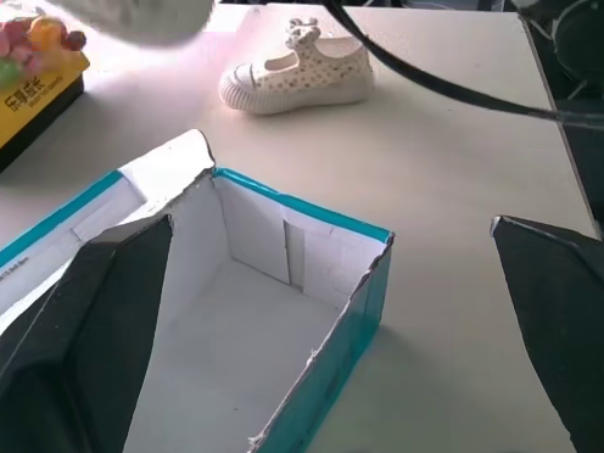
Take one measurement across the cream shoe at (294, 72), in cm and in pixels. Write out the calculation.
True size ≈ 7.6 cm
Opposite edges: (288, 26), (299, 106)
Size in the image = √((299 - 288)² + (106 - 26)²) = 81 px
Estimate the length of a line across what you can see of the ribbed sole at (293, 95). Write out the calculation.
True size ≈ 14.3 cm
Opposite edges: (219, 91), (361, 99)
Size in the image = √((361 - 219)² + (99 - 91)²) = 142 px
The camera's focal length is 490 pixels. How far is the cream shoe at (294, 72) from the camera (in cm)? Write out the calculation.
Distance from the camera = focal length × true size / size in the image = 490 × 7.6 / 81 = 46.0 cm
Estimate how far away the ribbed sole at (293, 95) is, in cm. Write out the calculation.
Distance from the camera = focal length × true size / size in the image = 490 × 14.3 / 142 = 49.3 cm
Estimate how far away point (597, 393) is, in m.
0.069
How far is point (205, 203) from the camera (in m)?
0.297
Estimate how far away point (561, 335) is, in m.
0.077
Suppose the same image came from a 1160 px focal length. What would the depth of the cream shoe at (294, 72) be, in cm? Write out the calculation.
Distance from the camera = focal length × true size / size in the image = 1160 × 7.6 / 81 = 108.8 cm
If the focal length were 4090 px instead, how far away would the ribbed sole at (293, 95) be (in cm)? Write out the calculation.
Distance from the camera = focal length × true size / size in the image = 4090 × 14.3 / 142 = 411.9 cm
